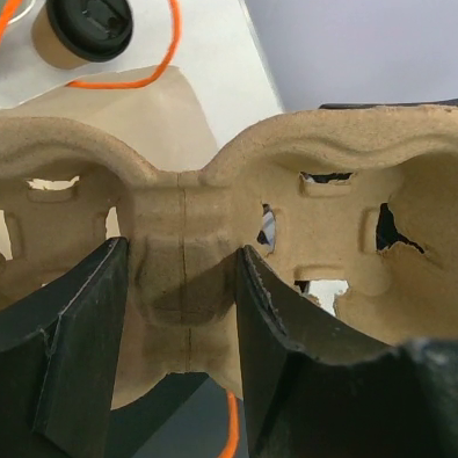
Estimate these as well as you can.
Operator: Would taping a card over the right half of the image leave the black lid mostly uncovered?
Robot: yes
Operator: Suppose someone at the camera is told the brown cup carrier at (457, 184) is leftward of the black lid. Were they told the truth?
Robot: no
Operator: Discarding the one that sits lower in the picture, which of the brown cup carrier or the black lid is kept?
Robot: the black lid
Operator: If you crop this photo from the bottom edge upward, is the black lid the last of the two to be cut away, compared with the brown cup carrier?
Robot: yes
Operator: To make the black lid as far from the camera as the brown cup carrier, which way would the black lid need to move, away from the camera or toward the camera?
Robot: toward the camera
Operator: Which wording, closer to or farther from, turns 'the brown cup carrier is ___ the lens than the black lid' into an incorrect statement?
Robot: farther from
